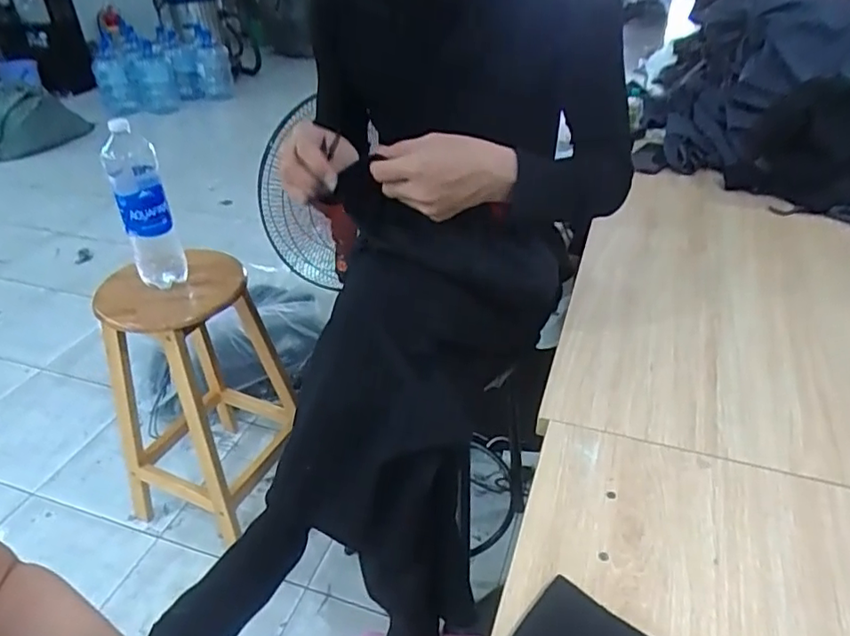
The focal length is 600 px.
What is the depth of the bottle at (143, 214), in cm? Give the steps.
Edge pixels: (115, 117), (172, 286)
Real size ~ 32.8 cm
Apparent size = sqrt((172 - 115)**2 + (286 - 117)**2) = 178 px
Depth = focal length * real size / apparent size = 600 * 32.8 / 178 = 110.6 cm
